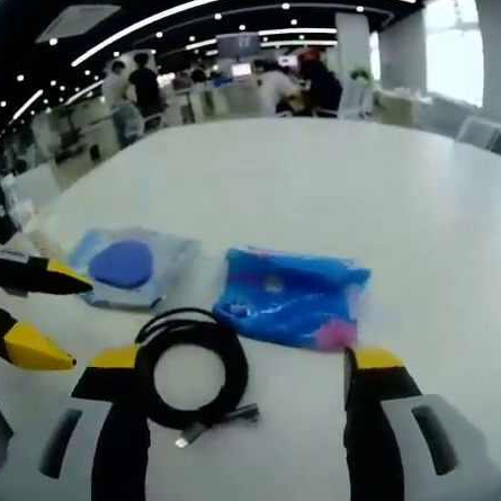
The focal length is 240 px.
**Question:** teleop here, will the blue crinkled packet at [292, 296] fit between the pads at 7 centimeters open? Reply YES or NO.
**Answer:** NO

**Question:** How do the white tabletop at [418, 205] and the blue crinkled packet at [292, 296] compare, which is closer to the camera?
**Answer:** blue crinkled packet

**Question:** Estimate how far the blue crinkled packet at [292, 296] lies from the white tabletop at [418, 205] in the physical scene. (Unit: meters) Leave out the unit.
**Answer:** 0.292

